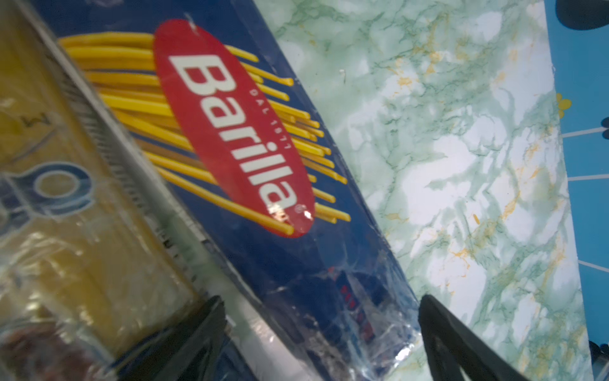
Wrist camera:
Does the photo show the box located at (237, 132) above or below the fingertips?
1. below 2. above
2.
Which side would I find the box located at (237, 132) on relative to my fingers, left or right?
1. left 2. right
1.
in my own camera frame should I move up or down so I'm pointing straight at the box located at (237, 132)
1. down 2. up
2.
